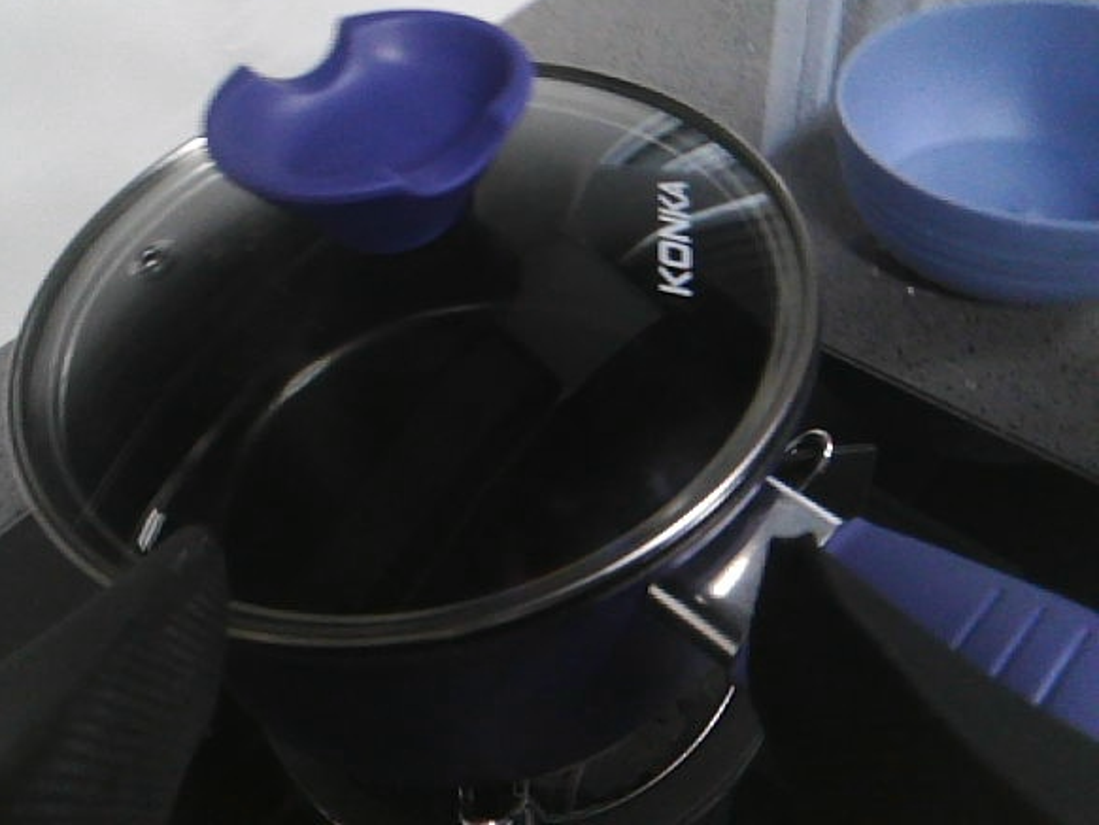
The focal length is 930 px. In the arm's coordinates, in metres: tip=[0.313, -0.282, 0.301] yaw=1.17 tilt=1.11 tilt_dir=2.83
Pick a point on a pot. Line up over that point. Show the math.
Pot: pixel (476, 438)
Where the gripper would land: (521, 688)
Offset right in the picture ≈ -0.007 m
Offset up in the picture ≈ 0.045 m
Picture right, in the arm's axes = (cos(yaw), sin(yaw)) = (cos(1.17), sin(1.17)) = (0.390, 0.921)
Picture up, in the arm's axes = (-sin(yaw), cos(yaw)) = (-0.921, 0.390)
Move = offset right × picture right + offset up × picture up = -0.007 × (0.390, 0.921) + 0.045 × (-0.921, 0.390) = (-0.044, 0.011) m
Target = tip + move = (0.313, -0.282) + (-0.044, 0.011) = (0.269, -0.271) m
Distance to move = √((-0.044)² + 0.011²) = 0.045 m
Lined up before moving (within 0.02 m)? 0.045 ≥ 0.02, so no
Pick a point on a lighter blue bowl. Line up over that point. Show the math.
Lighter blue bowl: pixel (967, 99)
Where the gripper would land: (521, 688)
Offset right in the picture ≈ 0.183 m
Offset up in the picture ≈ 0.296 m
Picture right, in the arm's axes = (cos(yaw), sin(yaw)) = (cos(1.17), sin(1.17)) = (0.390, 0.921)
Picture up, in the arm's axes = (-sin(yaw), cos(yaw)) = (-0.921, 0.390)
Move = offset right × picture right + offset up × picture up = 0.183 × (0.390, 0.921) + 0.296 × (-0.921, 0.390) = (-0.201, 0.284) m
Target = tip + move = (0.313, -0.282) + (-0.201, 0.284) = (0.112, 0.002) m
Distance to move = √((-0.201)² + 0.284²) = 0.348 m
Lined up before moving (within 0.02 m)? 0.348 ≥ 0.02, so no
